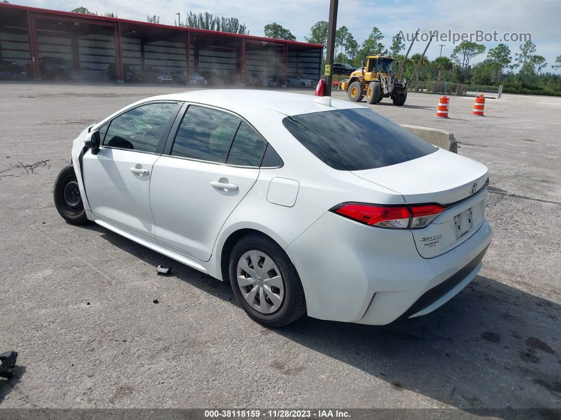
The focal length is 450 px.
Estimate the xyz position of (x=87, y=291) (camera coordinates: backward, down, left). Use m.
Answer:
(-3.65, 0.66, 1.56)

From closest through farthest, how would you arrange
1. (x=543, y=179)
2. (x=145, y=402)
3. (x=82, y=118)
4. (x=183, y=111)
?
(x=145, y=402) → (x=183, y=111) → (x=543, y=179) → (x=82, y=118)

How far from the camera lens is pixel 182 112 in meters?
3.77

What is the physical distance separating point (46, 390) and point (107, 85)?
34.2 metres

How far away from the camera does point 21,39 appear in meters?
37.8

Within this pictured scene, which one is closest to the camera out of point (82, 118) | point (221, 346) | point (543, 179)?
point (221, 346)

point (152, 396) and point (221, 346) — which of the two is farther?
point (221, 346)

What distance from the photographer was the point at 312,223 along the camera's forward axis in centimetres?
275

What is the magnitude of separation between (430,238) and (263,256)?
109cm

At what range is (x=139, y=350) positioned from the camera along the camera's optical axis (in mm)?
2947

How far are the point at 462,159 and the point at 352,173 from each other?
1210mm

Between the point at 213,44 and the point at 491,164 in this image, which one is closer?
the point at 491,164

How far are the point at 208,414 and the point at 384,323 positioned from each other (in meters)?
1.15

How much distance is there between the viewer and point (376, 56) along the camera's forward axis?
81.3ft

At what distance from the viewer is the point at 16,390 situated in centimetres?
256

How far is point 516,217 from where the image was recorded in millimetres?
5816

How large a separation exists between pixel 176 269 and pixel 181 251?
1.70 feet

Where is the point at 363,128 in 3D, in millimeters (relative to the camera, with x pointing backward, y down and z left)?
(-3547, -643, -654)

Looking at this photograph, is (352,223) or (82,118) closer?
(352,223)

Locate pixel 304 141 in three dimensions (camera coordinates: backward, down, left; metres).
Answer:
(-3.07, -0.47, -0.16)

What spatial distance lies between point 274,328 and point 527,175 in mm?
7100

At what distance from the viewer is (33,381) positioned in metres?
2.63

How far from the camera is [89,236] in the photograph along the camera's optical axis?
4.79 metres
